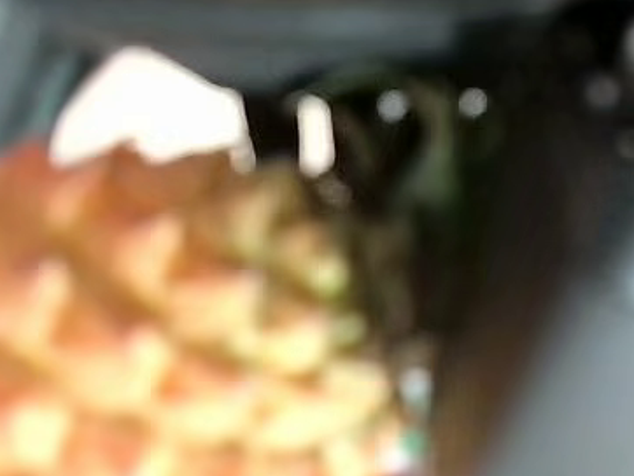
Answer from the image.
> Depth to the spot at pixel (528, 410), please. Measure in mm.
Looks like 63 millimeters.
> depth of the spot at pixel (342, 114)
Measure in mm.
The camera is 102 millimeters from the spot at pixel (342, 114).
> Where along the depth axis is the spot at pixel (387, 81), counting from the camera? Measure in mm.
It's roughly 83 millimeters from the lens.
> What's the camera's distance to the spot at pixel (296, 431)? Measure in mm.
I'd say 89 millimeters.
